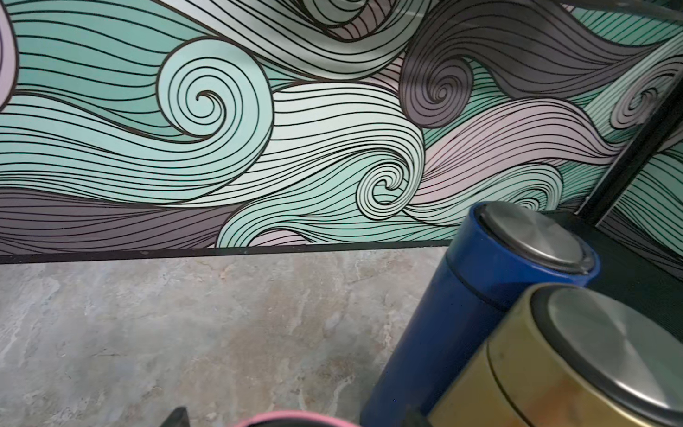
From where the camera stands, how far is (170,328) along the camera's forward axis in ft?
1.044

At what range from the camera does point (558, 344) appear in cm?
11.8

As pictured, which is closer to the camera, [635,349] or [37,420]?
[635,349]

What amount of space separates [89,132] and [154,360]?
0.261 meters

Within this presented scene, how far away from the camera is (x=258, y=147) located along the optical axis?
1.401 feet

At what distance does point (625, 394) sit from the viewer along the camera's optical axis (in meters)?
0.108

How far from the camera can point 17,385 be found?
23.2 centimetres

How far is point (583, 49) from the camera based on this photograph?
1.764 ft

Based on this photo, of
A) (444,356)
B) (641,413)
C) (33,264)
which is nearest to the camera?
(641,413)

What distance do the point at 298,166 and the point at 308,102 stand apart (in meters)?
0.085

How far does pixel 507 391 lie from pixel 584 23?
1.845 feet

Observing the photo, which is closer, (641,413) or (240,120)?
(641,413)

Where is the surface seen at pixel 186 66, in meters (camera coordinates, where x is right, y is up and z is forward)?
(-0.179, 0.157, 0.348)

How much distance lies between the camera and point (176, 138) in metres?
0.379

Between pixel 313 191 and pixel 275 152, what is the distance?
8.6 centimetres

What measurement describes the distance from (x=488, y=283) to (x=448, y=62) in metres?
0.380

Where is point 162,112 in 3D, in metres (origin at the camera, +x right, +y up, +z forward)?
(-0.218, 0.114, 0.361)

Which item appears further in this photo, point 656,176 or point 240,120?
point 656,176

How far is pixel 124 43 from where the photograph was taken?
0.316 m

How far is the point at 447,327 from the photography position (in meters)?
0.194

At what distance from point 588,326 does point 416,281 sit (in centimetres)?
36.8

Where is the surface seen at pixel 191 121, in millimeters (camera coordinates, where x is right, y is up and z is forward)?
(-190, 108, 378)

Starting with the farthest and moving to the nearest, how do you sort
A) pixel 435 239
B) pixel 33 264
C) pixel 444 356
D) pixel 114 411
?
1. pixel 435 239
2. pixel 33 264
3. pixel 114 411
4. pixel 444 356
